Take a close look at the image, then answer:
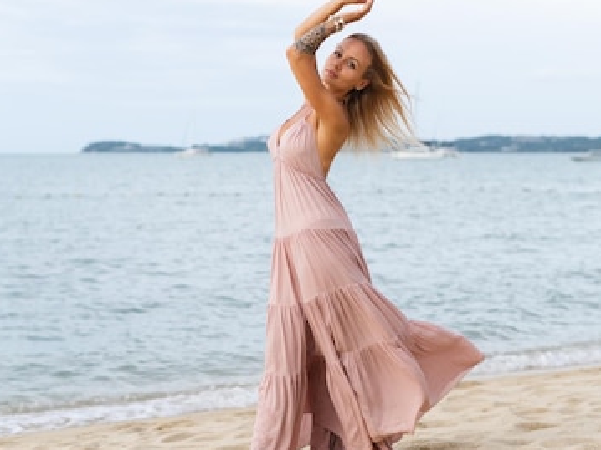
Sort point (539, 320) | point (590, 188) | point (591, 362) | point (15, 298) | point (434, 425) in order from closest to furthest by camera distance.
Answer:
point (434, 425) < point (591, 362) < point (539, 320) < point (15, 298) < point (590, 188)

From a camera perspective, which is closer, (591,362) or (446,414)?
(446,414)

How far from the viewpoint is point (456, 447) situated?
5709mm

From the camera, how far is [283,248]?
5.05 meters

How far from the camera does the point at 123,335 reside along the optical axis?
13.2 metres

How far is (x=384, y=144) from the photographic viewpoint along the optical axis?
17.6 feet

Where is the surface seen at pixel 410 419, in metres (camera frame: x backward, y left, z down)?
(-4.97, -0.53, 0.93)

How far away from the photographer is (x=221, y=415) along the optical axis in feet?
27.4

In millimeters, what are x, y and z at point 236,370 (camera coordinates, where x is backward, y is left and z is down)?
(-10889, 665, 1527)

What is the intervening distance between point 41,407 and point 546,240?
69.7ft

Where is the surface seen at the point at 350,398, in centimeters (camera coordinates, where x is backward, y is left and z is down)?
(-502, -25, 85)

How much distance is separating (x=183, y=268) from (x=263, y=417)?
54.8ft

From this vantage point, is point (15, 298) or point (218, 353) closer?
point (218, 353)

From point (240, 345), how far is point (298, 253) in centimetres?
748

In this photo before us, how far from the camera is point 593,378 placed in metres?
9.12

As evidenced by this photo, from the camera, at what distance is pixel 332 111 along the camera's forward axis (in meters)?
4.95

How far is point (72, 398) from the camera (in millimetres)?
9791

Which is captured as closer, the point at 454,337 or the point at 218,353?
the point at 454,337

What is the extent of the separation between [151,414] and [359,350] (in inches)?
172

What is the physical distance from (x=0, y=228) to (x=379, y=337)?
31.2m

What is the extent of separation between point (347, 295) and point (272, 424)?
0.73 meters

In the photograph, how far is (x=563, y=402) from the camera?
7603 mm

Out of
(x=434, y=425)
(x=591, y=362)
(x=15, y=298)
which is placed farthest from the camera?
(x=15, y=298)
